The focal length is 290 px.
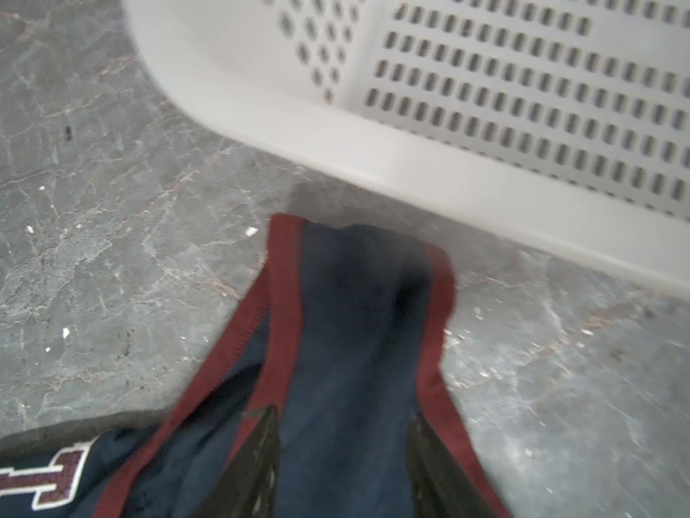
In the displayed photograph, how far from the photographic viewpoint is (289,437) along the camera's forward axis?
0.159m

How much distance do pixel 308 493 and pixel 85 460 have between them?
0.431ft

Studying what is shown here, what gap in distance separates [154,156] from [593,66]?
0.258m

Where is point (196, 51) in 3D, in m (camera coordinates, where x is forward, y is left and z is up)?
(0.071, 0.036, 0.047)

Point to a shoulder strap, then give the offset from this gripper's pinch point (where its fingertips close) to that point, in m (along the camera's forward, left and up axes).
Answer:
[351,314], offset (0.068, -0.004, 0.021)

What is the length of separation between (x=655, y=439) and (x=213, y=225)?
10.35 inches

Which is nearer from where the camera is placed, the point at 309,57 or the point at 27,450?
the point at 309,57

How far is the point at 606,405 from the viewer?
0.151 m

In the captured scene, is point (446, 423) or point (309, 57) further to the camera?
point (446, 423)

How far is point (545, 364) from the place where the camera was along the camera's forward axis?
6.10 inches

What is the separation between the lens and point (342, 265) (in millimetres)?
164

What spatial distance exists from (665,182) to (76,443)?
36.5cm

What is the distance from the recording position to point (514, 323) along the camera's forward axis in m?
0.157

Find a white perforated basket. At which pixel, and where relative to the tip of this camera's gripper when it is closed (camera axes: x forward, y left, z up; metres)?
(530, 134), offset (0.064, -0.102, 0.114)

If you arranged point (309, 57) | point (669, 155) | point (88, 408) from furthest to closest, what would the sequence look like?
point (88, 408) > point (669, 155) > point (309, 57)

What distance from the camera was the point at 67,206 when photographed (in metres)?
0.188

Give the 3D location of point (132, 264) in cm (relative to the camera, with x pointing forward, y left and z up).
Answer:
(18.2, 13.2, -0.3)

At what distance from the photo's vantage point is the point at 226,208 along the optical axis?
176mm

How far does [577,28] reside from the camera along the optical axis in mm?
158
